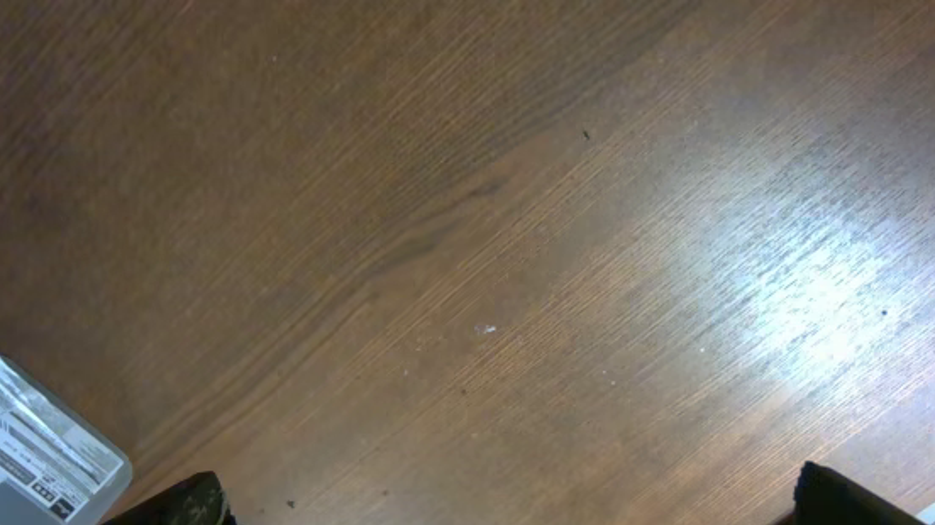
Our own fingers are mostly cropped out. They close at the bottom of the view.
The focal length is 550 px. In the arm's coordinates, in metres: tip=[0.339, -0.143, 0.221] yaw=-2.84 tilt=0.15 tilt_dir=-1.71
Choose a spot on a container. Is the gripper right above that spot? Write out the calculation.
Container: at (41, 473)
Where the gripper would land: (465, 249)
Offset right in the picture ≈ -0.219 m
Offset up in the picture ≈ -0.106 m
Picture right, in the arm's axes = (cos(yaw), sin(yaw)) = (cos(-2.84), sin(-2.84)) = (-0.955, -0.297)
Picture up, in the arm's axes = (-sin(yaw), cos(yaw)) = (0.297, -0.955)
Move = offset right · picture right + offset up · picture up = -0.219 · (-0.955, -0.297) + (-0.106) · (0.297, -0.955) = (0.178, 0.166) m
New position = tip + move = (0.339, -0.143) + (0.178, 0.166) = (0.517, 0.023) m
Distance to move = √(0.178² + 0.166²) = 0.243 m
Lined up (within 0.02 m)? 0.243 ≥ 0.02, so no
